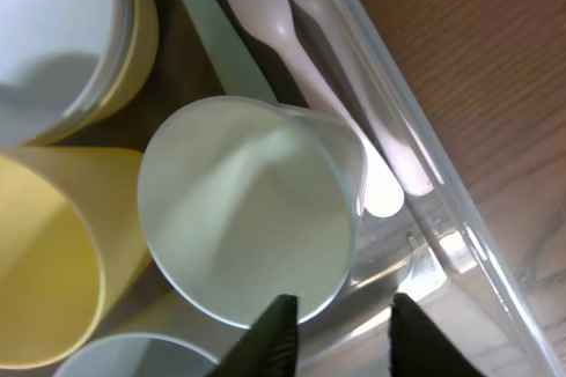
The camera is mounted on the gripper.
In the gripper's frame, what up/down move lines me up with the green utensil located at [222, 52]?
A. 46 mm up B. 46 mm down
A
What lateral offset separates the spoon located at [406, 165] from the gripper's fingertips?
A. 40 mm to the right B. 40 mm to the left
A
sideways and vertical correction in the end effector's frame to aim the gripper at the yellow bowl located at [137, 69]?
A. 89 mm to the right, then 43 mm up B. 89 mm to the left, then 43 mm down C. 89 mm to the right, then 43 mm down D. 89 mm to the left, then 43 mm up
D
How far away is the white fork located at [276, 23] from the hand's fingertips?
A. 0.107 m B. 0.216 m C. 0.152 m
C
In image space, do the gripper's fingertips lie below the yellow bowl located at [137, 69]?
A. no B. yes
B
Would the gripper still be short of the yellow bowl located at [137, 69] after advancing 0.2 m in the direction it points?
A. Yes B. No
B
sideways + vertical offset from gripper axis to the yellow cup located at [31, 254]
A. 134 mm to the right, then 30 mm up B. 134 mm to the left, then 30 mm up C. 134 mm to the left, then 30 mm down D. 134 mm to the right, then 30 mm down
C
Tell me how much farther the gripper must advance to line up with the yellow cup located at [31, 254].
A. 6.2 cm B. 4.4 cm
A
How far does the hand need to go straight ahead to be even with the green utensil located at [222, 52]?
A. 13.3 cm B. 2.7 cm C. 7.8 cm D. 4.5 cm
A
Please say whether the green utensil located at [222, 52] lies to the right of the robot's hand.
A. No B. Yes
A
